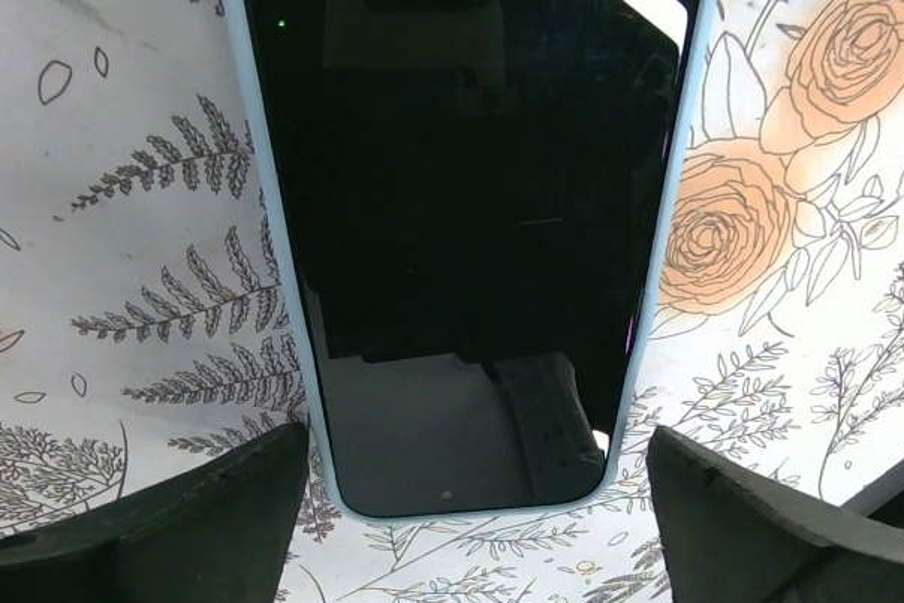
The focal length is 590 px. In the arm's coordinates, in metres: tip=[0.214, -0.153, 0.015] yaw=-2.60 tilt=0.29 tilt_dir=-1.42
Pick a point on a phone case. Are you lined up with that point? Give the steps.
Phone case: at (244, 59)
Where the gripper would land: (473, 440)
Gap right in the picture: about -0.038 m
Gap up in the picture: about 0.088 m
Picture right, in the arm's axes = (cos(yaw), sin(yaw)) = (cos(-2.60), sin(-2.60)) = (-0.857, -0.516)
Picture up, in the arm's axes = (-sin(yaw), cos(yaw)) = (0.516, -0.857)
Move = gap right * picture right + gap up * picture up = -0.038 * (-0.857, -0.516) + 0.088 * (0.516, -0.857) = (0.078, -0.056) m
Goal = tip + move = (0.214, -0.153) + (0.078, -0.056) = (0.292, -0.209) m
Distance to move = sqrt(0.078^2 + (-0.056)^2) = 0.096 m
Lined up (within 0.02 m)? 0.096 >= 0.02, so no
